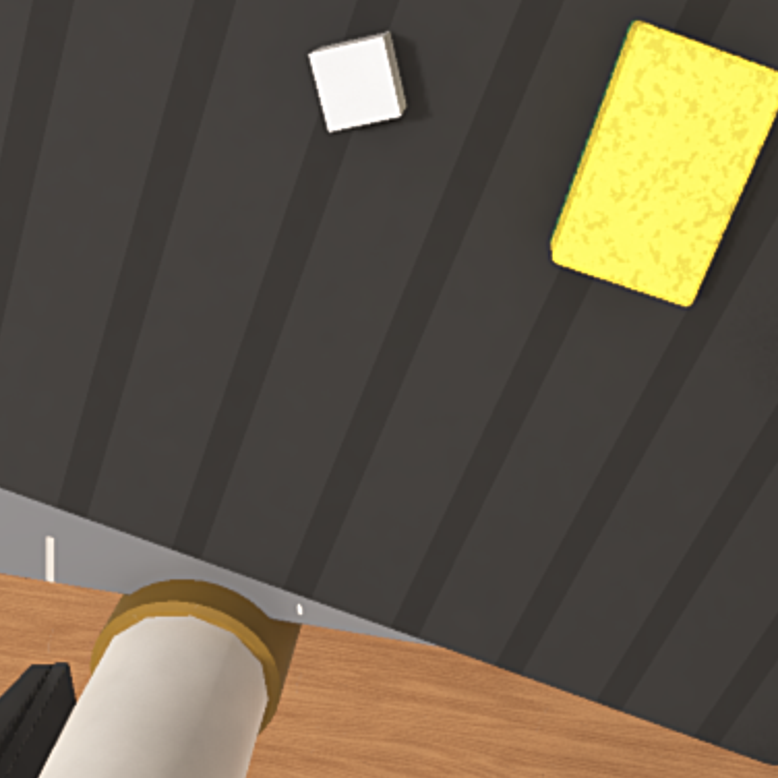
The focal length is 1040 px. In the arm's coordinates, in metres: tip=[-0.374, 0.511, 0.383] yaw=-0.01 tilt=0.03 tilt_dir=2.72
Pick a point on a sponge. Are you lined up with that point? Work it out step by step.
Sponge: pixel (665, 162)
Where the gripper would land: (515, 138)
Gap right in the image ≈ 0.052 m
Gap up in the image ≈ -0.001 m
Image right, in the arm's axes = (cos(yaw), sin(yaw)) = (cos(-0.01), sin(-0.01)) = (1.000, -0.010)
Image up, in the arm's axes = (-sin(yaw), cos(yaw)) = (0.010, 1.000)
Move = gap right × image right + gap up × image up = 0.052 × (1.000, -0.010) + (-0.001) × (0.010, 1.000) = (0.052, -0.002) m
Goal = tip + move = (-0.374, 0.511) + (0.052, -0.002) = (-0.322, 0.509) m
Length of the move = √(0.052² + (-0.002)²) = 0.052 m
Lined up (within 0.02 m)? 0.052 ≥ 0.02, so no
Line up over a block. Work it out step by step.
Block: pixel (358, 81)
Where the gripper would land: (515, 138)
Gap right in the image ≈ -0.055 m
Gap up in the image ≈ 0.021 m
Image right, in the arm's axes = (cos(yaw), sin(yaw)) = (cos(-0.01), sin(-0.01)) = (1.000, -0.010)
Image up, in the arm's axes = (-sin(yaw), cos(yaw)) = (0.010, 1.000)
Move = gap right × image right + gap up × image up = -0.055 × (1.000, -0.010) + 0.021 × (0.010, 1.000) = (-0.055, 0.022) m
Goal = tip + move = (-0.374, 0.511) + (-0.055, 0.022) = (-0.429, 0.533) m
Length of the move = √((-0.055)² + 0.022²) = 0.059 m
Lined up before moving (within 0.02 m)? 0.059 ≥ 0.02, so no
